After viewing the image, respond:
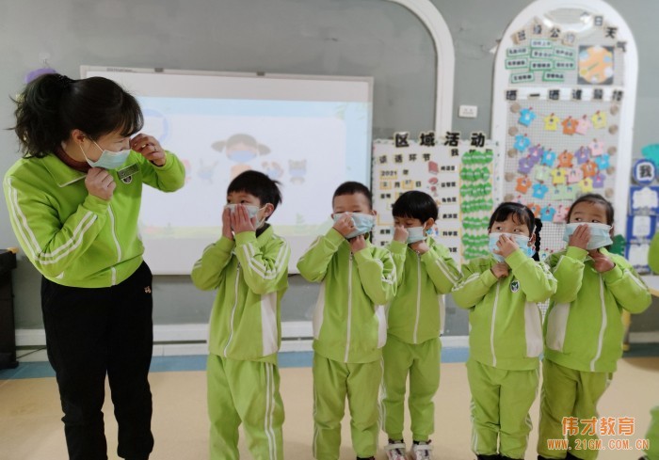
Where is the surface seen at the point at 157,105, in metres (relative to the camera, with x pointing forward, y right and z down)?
(2.85, -1.07, -0.78)

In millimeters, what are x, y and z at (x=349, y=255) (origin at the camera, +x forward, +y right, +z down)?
(1697, 75, 95)

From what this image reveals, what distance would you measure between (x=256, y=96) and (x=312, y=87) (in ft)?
1.18

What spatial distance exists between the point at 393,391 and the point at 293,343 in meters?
1.36

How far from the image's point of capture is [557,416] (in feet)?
5.65

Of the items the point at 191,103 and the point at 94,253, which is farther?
the point at 191,103

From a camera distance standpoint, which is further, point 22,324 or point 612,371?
point 22,324

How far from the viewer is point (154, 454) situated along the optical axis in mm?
1944

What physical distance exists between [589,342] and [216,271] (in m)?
1.36

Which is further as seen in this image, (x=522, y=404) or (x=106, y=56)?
(x=106, y=56)

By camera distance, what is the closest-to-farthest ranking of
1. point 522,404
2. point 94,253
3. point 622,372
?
point 94,253
point 522,404
point 622,372

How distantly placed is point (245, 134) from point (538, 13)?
2093 mm

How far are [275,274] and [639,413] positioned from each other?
6.74 ft

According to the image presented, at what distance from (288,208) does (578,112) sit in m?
2.07

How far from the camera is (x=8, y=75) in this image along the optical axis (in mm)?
2783

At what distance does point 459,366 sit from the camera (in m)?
2.88

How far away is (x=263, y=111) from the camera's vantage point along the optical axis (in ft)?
9.62

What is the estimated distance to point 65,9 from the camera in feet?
9.05

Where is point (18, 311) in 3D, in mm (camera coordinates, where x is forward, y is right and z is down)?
(2969, -2027, 534)

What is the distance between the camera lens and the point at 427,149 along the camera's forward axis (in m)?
3.06

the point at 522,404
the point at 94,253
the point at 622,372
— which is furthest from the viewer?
the point at 622,372

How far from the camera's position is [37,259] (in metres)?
1.22

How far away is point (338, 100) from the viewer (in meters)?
2.96
